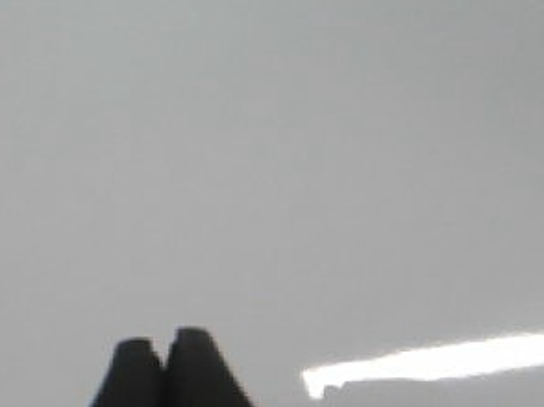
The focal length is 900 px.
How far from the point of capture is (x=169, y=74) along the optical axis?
0.294 m

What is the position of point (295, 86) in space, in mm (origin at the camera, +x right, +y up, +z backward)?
(7, 37, -288)

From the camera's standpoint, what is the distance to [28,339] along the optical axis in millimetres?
288

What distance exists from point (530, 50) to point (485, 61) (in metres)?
0.013

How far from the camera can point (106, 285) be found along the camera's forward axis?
0.941 feet

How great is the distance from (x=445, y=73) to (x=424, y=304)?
70 millimetres

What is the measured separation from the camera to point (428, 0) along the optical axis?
0.286m

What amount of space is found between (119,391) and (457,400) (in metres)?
0.188

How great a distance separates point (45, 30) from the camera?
0.303 metres

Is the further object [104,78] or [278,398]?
[104,78]

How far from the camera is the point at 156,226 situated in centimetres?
28.7

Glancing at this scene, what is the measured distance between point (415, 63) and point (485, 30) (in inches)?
0.89

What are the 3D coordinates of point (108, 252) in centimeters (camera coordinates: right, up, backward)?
(-5.2, -1.6, -28.8)

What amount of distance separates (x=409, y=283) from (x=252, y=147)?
0.063m

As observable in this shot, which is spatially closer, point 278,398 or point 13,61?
point 278,398

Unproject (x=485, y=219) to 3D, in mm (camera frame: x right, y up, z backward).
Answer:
(62, -4, -274)

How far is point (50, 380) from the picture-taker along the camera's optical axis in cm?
28.5

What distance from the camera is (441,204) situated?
0.907 ft

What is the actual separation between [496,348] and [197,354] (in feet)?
0.587

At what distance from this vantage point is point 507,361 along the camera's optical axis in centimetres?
26.8

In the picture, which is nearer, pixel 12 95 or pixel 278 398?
pixel 278 398
